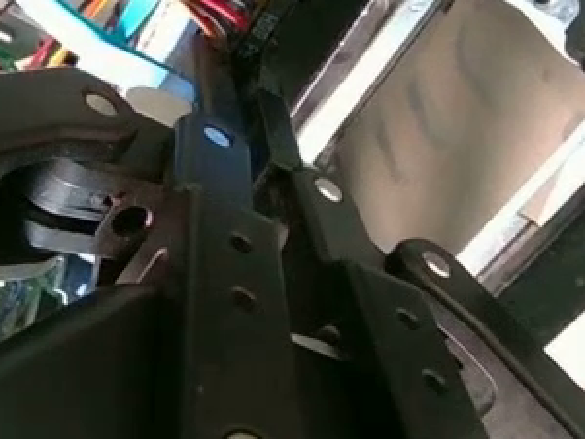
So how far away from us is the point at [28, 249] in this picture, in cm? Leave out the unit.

11.2

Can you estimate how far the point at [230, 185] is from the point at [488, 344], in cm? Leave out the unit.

4.3

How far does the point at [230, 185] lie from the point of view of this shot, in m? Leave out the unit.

0.116

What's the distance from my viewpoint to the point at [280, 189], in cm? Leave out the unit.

13.0

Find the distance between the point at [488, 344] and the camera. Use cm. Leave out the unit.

11.6

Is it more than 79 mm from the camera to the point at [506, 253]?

Yes

